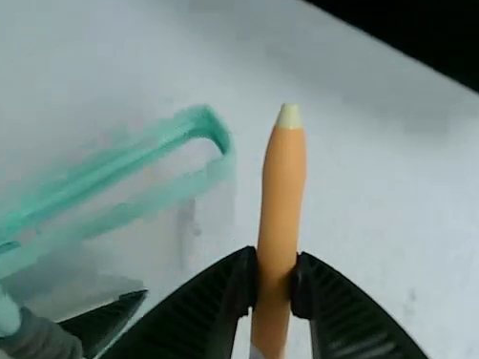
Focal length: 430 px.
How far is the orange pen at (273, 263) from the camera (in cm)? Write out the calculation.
Actual span ≈ 1.1 cm
Endpoints: (258, 263), (294, 265)
Span in the image = √((294 − 258)² + (265 − 263)²) = 36 px
Depth = focal length × actual span / span in the image = 430 × 1.1 / 36 = 13.1 cm
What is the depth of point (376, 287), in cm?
36.0
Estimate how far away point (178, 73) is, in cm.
39.5
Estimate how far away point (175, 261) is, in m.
0.345
